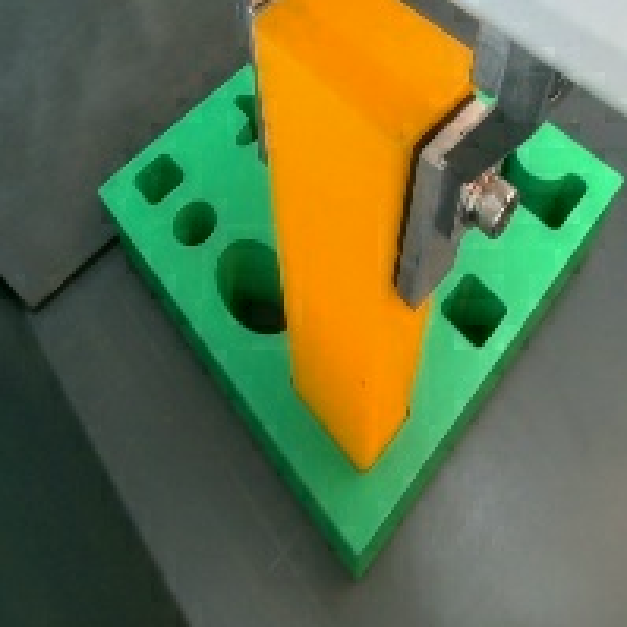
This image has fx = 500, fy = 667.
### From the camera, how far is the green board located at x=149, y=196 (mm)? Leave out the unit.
330

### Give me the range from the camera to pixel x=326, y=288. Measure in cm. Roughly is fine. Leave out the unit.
16

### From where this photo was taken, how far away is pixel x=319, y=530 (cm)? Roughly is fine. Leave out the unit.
26

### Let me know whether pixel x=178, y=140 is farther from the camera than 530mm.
no

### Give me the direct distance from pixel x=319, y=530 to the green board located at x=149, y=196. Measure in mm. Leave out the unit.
196

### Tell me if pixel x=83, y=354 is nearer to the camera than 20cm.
no

